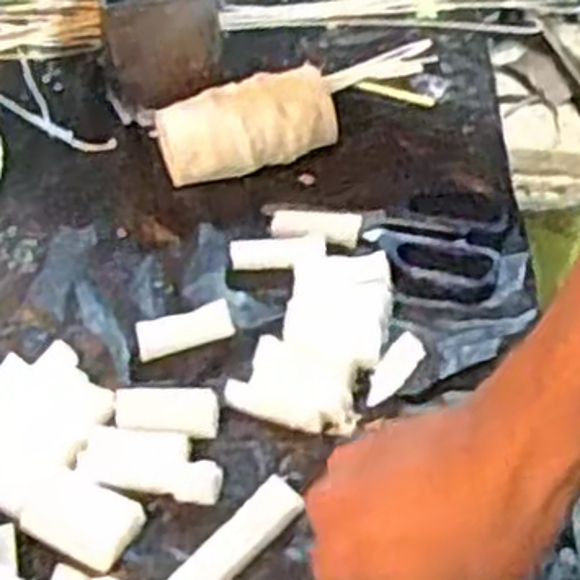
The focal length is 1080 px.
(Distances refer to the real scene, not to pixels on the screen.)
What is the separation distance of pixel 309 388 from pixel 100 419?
0.434 ft

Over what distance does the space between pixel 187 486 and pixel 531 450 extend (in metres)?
0.286

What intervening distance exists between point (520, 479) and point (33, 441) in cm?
34.7

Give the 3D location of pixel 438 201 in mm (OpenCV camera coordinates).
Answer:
(105, -62, 763)

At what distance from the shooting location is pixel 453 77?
836 millimetres

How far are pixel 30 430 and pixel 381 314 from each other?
237mm

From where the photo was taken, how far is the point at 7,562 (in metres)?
0.612

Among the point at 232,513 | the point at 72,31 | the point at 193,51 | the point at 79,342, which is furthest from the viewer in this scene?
the point at 72,31

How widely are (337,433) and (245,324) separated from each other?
0.332 ft

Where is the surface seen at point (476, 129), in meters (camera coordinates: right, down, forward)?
(0.139, -0.120, 0.806)

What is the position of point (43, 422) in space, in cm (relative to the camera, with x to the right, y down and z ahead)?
(-15.3, 8.2, 66.6)

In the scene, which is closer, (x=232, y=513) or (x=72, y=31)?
(x=232, y=513)

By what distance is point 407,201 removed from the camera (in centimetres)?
76.1

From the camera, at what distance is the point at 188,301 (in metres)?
0.723

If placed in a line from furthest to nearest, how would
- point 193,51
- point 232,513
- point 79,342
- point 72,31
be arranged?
point 72,31, point 193,51, point 79,342, point 232,513

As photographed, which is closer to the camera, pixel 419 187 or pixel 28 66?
pixel 419 187

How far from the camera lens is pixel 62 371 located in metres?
0.690

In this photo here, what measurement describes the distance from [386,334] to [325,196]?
4.77 inches

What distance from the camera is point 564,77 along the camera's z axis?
1.284m

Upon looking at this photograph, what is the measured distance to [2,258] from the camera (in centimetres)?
75.7

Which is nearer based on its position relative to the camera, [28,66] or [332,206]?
[332,206]

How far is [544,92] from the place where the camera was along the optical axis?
1284 millimetres

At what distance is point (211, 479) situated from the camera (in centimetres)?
64.9
